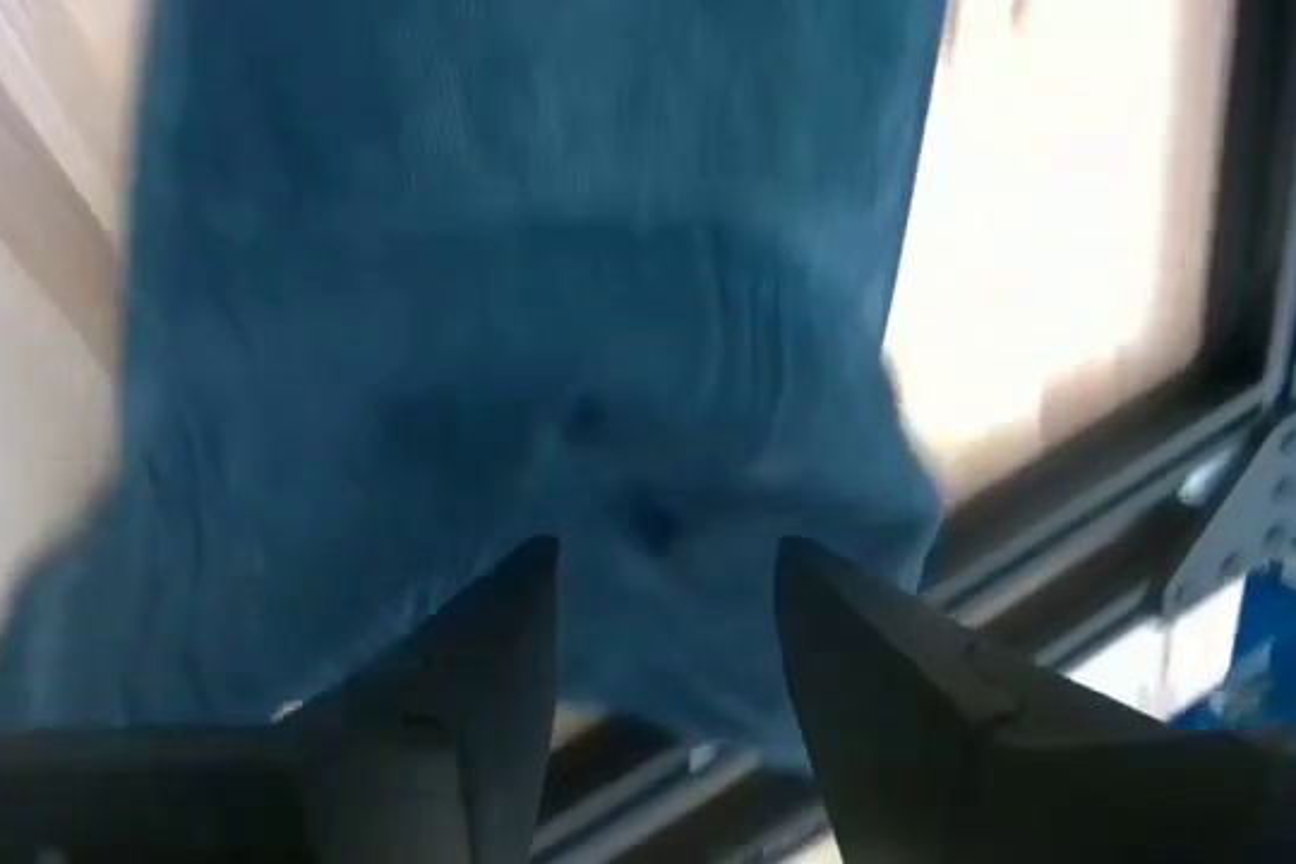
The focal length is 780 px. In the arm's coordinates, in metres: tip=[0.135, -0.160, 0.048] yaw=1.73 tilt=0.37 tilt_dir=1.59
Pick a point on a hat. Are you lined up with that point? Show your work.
Hat: pixel (538, 361)
Spot straight below the gripper: (559, 422)
Error right in the image: about -0.004 m
Error up in the image: about 0.013 m
Image right, in the arm's axes = (cos(yaw), sin(yaw)) = (cos(1.73), sin(1.73)) = (-0.159, 0.987)
Image up, in the arm's axes = (-sin(yaw), cos(yaw)) = (-0.987, -0.159)
Move = error right * image right + error up * image up = -0.004 * (-0.159, 0.987) + 0.013 * (-0.987, -0.159) = (-0.012, -0.006) m
New position = tip + move = (0.135, -0.160) + (-0.012, -0.006) = (0.123, -0.166) m
Distance to move = sqrt((-0.012)^2 + (-0.006)^2) = 0.013 m
Lined up (within 0.02 m)? 0.013 < 0.02, so yes
